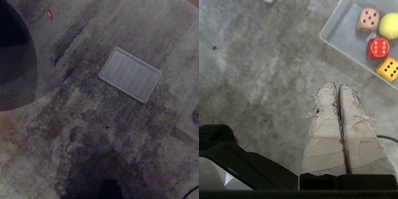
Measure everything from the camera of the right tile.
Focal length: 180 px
- Would you say the yellow die at pixel (389, 69) is wider than 1 inch?
- Yes.
- would the red die at pixel (378, 48) be more than 1 inch across
- Yes.
